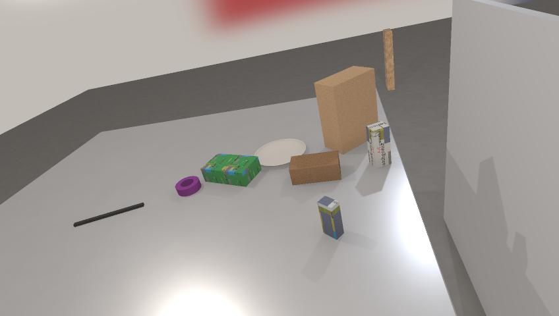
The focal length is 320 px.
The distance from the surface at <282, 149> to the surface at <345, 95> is 225 mm.
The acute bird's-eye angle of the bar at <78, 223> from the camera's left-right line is 12 deg.
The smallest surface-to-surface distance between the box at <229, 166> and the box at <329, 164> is 86 mm.
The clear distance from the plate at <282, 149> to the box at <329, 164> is 29 mm.
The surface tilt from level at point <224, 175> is 90 deg.
